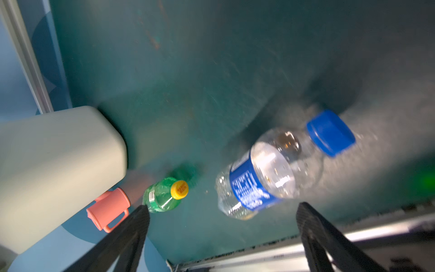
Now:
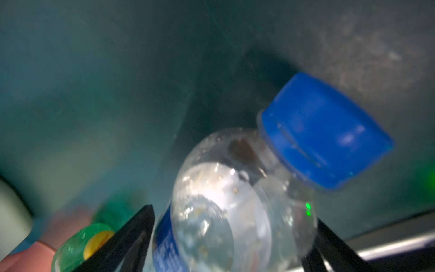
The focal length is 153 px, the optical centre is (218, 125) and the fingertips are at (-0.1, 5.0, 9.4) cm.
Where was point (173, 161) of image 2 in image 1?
[232, 146]
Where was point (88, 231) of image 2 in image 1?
[168, 180]
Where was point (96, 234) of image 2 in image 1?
[177, 181]
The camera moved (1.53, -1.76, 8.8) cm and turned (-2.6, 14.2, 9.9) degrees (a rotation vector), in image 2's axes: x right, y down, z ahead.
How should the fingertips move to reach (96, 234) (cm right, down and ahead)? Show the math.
Same point in image 1: (177, 181)
Lens distortion: small
With the camera's turn undone = (177, 181) rotated by (2.6, -14.2, -9.9) degrees = (145, 188)
Parallax in x = 145 - 96 = 49 px
Pixels from centre = 145 - 218 = -73 px
Depth = (focal length · move right - pixels from centre · move ahead) / parallax = (153 · 1.53 - (-73) · 8.8) / 49 = (234.09 - (-642.4)) / 49 = 876.49 / 49 = 17.9 cm
Right of the camera ≈ -14.3 cm
Down from the camera ≈ 11.9 cm
From the fingertips = (right, down, depth) - fingertips = (-14.3, 11.9, 17.9) - (-0.1, 5.0, 9.4) = (-14.2, 6.9, 8.5) cm
Between the fingers? no
